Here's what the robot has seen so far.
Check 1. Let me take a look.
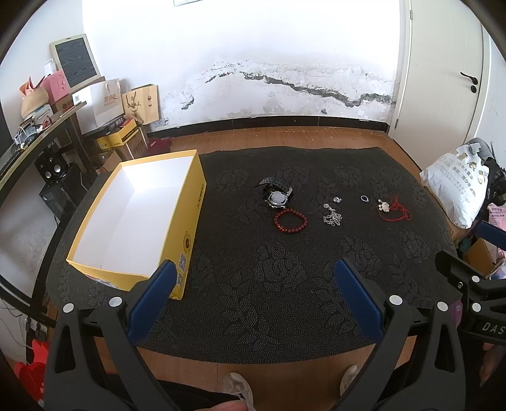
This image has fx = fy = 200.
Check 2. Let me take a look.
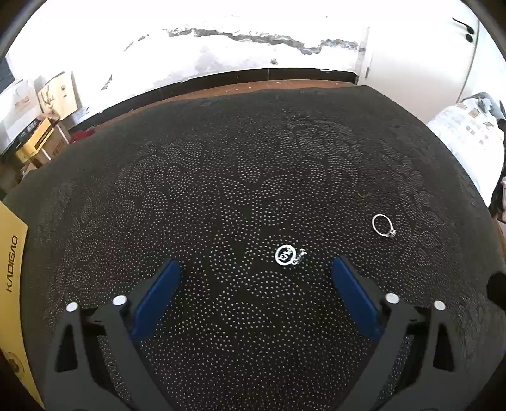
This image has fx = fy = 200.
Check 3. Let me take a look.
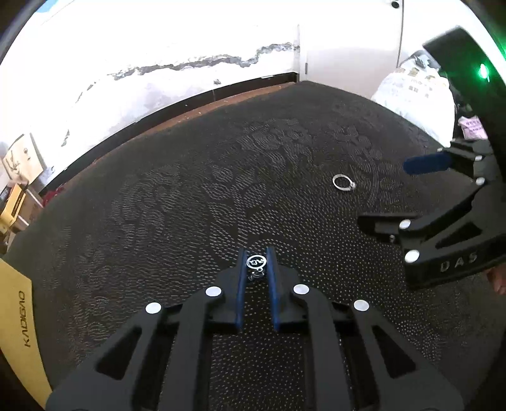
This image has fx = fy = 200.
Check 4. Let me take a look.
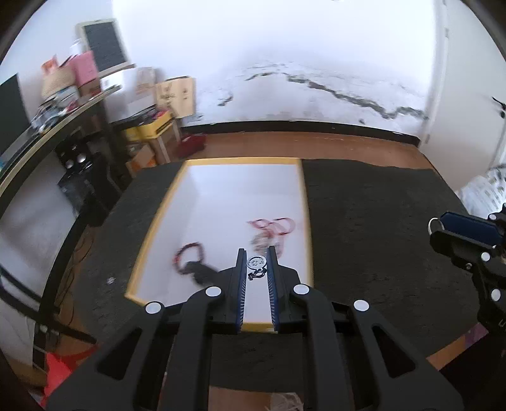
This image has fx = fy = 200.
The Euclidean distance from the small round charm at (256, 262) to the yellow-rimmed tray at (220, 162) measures 31.4 centimeters.
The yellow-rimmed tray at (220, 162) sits 40.0 centimeters from the camera.
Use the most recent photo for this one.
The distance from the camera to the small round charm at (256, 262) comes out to 12.1 centimeters.
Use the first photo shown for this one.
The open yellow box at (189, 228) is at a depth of 35.7 centimeters.
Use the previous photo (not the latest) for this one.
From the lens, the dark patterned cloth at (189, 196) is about 17.1 centimeters away.
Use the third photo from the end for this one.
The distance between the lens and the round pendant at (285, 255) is 11.6 centimeters.
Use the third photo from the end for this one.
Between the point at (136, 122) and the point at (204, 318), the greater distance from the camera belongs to the point at (136, 122).
